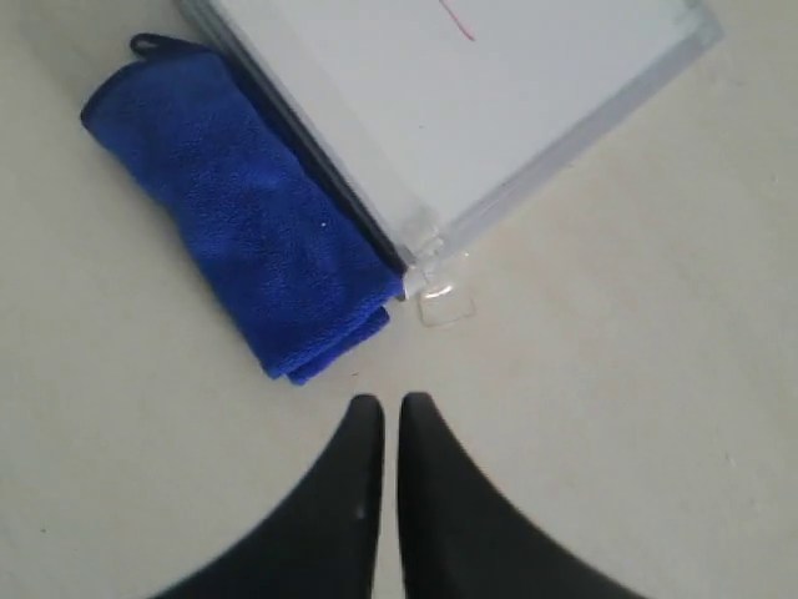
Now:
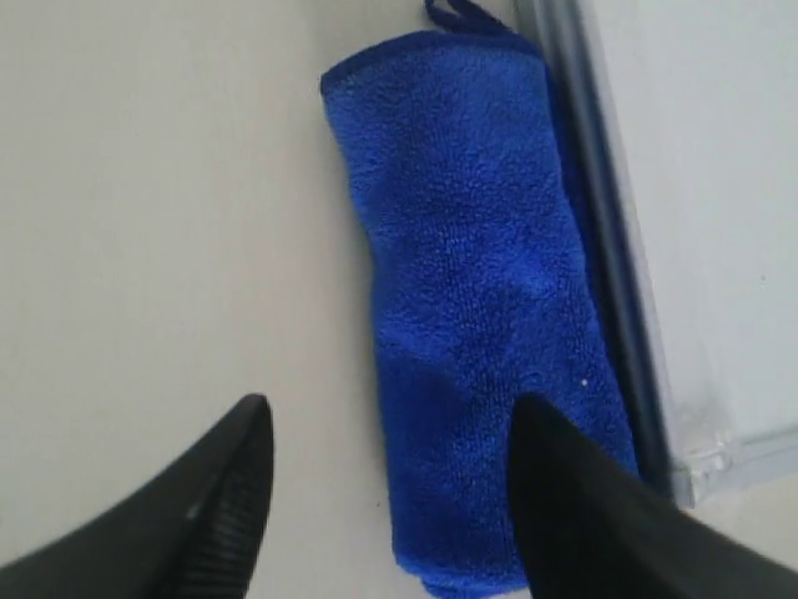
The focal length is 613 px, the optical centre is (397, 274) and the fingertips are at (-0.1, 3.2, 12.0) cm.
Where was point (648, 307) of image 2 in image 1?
[341, 168]
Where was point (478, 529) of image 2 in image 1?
[298, 325]
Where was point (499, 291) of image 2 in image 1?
[245, 193]
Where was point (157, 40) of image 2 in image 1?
out of view
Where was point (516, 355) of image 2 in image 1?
[270, 222]
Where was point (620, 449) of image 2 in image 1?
[361, 251]
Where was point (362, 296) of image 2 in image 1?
[168, 236]
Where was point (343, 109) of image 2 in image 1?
[101, 128]
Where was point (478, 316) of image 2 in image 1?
[237, 211]
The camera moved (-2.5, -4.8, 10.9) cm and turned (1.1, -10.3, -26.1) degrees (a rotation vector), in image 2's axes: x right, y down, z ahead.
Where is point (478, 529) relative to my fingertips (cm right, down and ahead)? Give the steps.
In image 1: (298, 325)
Lens distortion: small
With the camera's turn undone = (298, 325) rotated by (-1.1, 10.3, 26.1) degrees = (391, 312)
Shift in y = 312 - 529 = -217 px
Pixels from centre = 312 - 274 = 38 px
Depth = (focal length * move down - pixels from centre * move ahead) / shift = (613 * (-4.8) - 38 * 10.9) / (-217) = (-2942.4 - 414.2) / (-217) = -3356.6 / (-217) = 15.5 cm
Right of the camera = (x - centre x) * depth / focal length = (478 - 397) * 15.5 / 613 = 2.0 cm
Down from the camera = (y - centre y) * depth / focal length = (529 - 274) * 15.5 / 613 = 6.4 cm
Offset = (right, down, depth) - fingertips = (2.0, 6.4, 15.5) - (-0.1, 3.2, 12.0) = (2.1, 3.2, 3.5) cm
Is that point where the fingertips would close? no
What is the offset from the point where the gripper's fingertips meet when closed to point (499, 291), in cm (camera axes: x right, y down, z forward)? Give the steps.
In image 1: (245, 193)
Lens distortion: small
With the camera's turn undone = (245, 193) rotated by (-1.1, 10.3, 26.1) degrees = (402, 173)
Shift in y = 173 - 291 = -118 px
Pixels from centre = 173 - 274 = -101 px
Depth = (focal length * move down - pixels from centre * move ahead) / shift = (613 * (-4.8) - (-101) * 10.9) / (-118) = (-2942.4 - (-1100.9)) / (-118) = -1841.5 / (-118) = 15.6 cm
Right of the camera = (x - centre x) * depth / focal length = (499 - 397) * 15.6 / 613 = 2.6 cm
Down from the camera = (y - centre y) * depth / focal length = (291 - 274) * 15.6 / 613 = 0.4 cm
Offset = (right, down, depth) - fingertips = (2.6, 0.4, 15.6) - (-0.1, 3.2, 12.0) = (2.7, -2.8, 3.6) cm
Is that point where the fingertips would close? no
